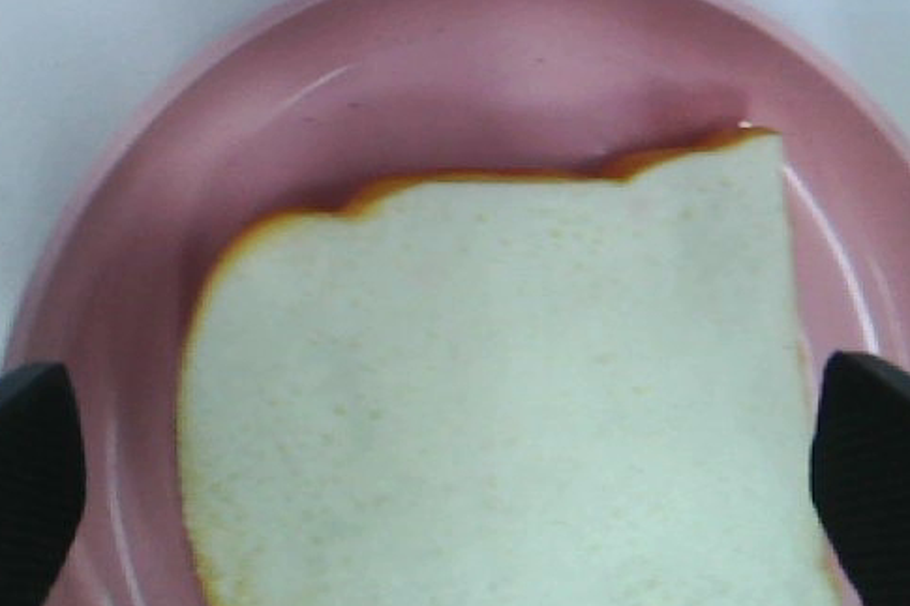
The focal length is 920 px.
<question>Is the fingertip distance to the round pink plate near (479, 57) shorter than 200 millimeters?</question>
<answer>Yes.</answer>
